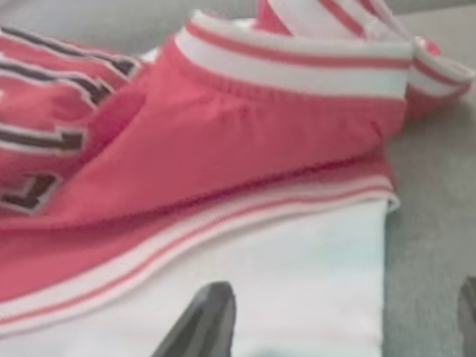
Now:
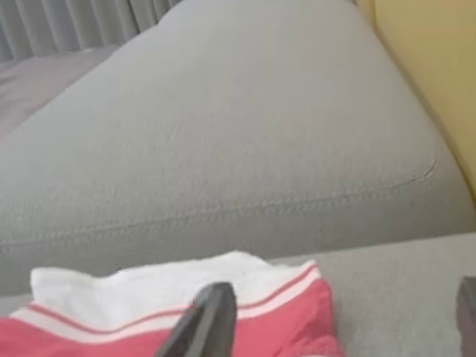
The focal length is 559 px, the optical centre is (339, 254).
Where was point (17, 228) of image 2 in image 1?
[109, 26]
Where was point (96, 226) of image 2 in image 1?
[177, 23]
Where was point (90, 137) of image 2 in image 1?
out of view
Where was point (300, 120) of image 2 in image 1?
out of view
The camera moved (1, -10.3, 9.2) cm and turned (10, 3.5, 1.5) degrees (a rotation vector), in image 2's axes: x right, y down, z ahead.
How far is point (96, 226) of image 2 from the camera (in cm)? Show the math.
Match in image 1: (177, 23)
Lens distortion: small
Corrected for the turn = (177, 23) rotated by (-10, -3.5, -1.5) degrees = (144, 132)
Disparity in y = 132 - 226 = -94 px
Pixels from centre = 132 - 254 = -122 px
Depth = (focal length × move down - pixels from centre × move ahead) / disparity = (559 × (-10.3) - (-122) × 9.2) / (-94) = (-5757.7 - (-1122.4)) / (-94) = -4635.3 / (-94) = 49.3 cm
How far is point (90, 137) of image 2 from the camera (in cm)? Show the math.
Match in image 1: out of view, so can't triangulate
Depth ≈ 60.0 cm
